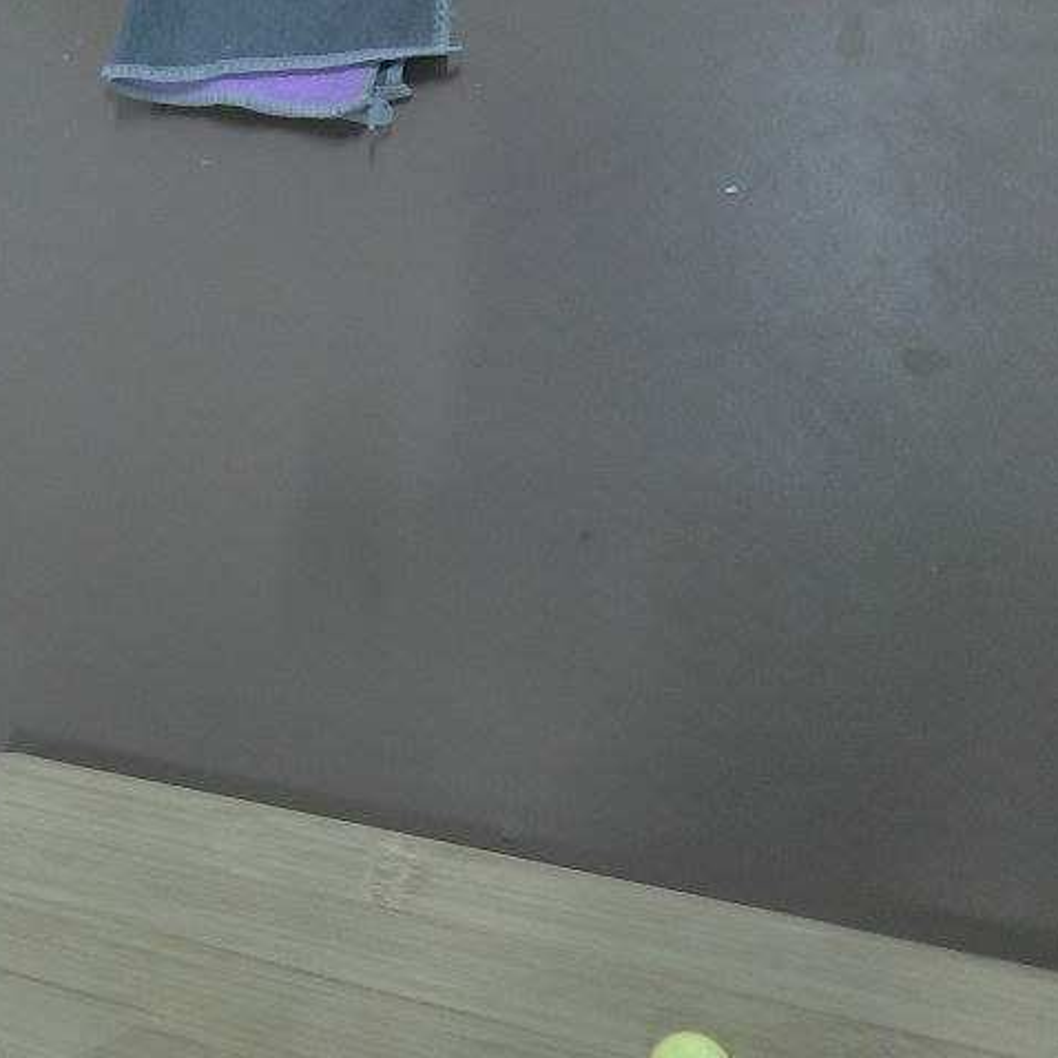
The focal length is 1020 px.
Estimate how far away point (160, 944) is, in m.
0.313
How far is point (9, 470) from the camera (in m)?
0.383
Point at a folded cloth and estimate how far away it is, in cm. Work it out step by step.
Location: (284, 49)
Edges: (107, 64), (452, 64)
Span in the image = 452 - 107 = 345 px
True span ≈ 13.2 cm
Depth = focal length · true span / span in the image = 1020 · 13.2 / 345 = 39.0 cm
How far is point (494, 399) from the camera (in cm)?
34.1
